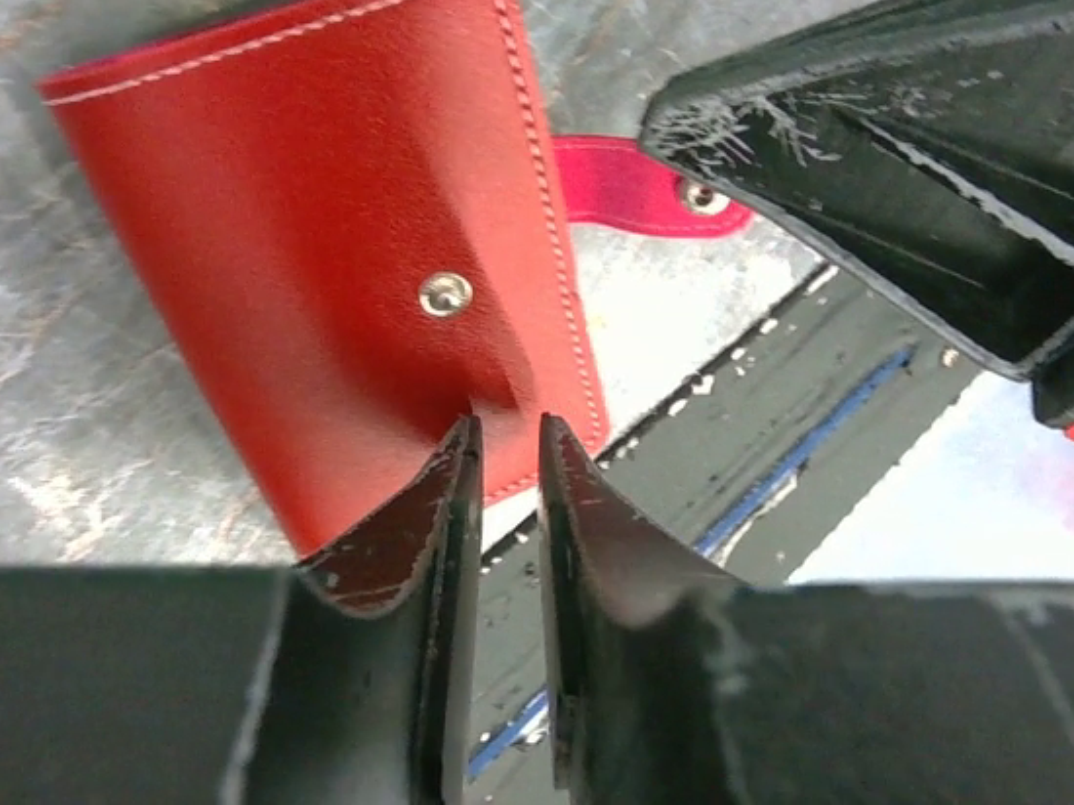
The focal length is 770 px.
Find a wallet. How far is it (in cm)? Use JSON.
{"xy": [323, 174], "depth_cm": 12.1}
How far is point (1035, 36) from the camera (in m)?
0.11
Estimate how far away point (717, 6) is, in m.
0.20
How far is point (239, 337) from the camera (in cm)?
13.3
